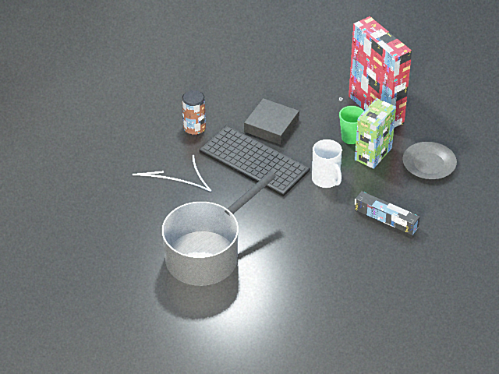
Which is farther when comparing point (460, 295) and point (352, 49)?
point (352, 49)

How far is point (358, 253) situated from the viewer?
3596 mm

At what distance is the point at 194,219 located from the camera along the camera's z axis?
3614 mm

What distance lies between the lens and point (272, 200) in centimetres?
373.6

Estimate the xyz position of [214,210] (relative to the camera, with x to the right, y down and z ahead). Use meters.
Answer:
(-0.095, 0.064, 3.585)

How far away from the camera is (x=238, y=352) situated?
336.4cm

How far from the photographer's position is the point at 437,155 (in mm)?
3855

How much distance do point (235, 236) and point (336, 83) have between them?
74.6 cm

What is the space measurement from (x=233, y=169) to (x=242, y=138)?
4.74 inches

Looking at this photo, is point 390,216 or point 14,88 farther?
point 14,88

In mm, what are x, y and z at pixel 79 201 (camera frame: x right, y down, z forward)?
(-476, 40, 3737)

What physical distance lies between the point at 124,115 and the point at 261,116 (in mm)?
413

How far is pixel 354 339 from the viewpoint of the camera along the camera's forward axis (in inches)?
133.56

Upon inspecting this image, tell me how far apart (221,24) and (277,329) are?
49.29 inches

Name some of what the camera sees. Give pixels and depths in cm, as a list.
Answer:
- mug (327, 164): 370.5 cm

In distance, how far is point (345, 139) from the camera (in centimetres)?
388.5

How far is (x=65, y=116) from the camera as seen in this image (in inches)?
156.83

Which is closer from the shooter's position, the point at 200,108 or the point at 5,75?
the point at 200,108
